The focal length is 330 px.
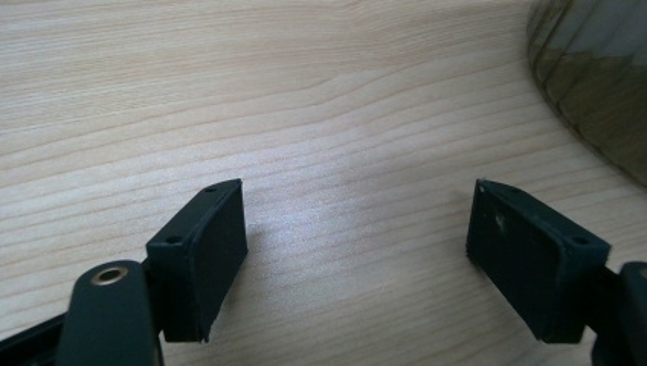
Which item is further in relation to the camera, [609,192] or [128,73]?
[128,73]

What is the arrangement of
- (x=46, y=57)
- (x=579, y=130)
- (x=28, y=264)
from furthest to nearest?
(x=46, y=57)
(x=579, y=130)
(x=28, y=264)

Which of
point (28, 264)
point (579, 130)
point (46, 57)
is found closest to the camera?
point (28, 264)

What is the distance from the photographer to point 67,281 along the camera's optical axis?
0.327 feet

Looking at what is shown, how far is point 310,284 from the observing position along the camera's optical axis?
10.0 cm

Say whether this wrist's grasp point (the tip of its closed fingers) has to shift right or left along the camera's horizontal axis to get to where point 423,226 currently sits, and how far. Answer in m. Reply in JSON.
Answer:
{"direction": "right", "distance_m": 0.023}

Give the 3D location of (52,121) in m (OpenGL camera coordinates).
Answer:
(-0.108, 0.025, -0.130)

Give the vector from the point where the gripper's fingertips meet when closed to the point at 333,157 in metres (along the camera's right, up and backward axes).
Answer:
(-0.006, 0.017, -0.008)

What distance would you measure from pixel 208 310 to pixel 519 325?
0.09 metres

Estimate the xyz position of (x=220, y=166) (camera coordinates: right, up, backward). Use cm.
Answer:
(-3.8, 0.6, -12.0)

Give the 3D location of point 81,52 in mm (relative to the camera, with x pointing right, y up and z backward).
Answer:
(-111, 60, -150)

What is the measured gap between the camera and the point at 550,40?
0.13 meters

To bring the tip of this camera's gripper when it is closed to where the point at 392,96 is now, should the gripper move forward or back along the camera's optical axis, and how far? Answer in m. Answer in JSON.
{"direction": "forward", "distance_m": 0.023}

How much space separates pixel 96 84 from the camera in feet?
0.46

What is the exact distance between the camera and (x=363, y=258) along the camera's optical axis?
10.4 centimetres

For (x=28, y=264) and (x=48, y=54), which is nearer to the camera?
(x=28, y=264)

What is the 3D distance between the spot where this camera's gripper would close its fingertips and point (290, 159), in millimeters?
29

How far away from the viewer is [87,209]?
0.365 ft

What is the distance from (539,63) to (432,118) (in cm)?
5.4

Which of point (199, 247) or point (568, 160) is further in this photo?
point (568, 160)

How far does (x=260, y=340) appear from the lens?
92 mm

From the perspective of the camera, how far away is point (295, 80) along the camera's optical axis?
0.463 feet

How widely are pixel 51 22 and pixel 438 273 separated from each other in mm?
207

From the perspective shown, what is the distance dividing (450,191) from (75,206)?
12.9cm

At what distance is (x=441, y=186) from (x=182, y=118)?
0.10m

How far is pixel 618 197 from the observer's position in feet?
0.38

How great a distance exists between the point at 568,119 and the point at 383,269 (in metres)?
0.10
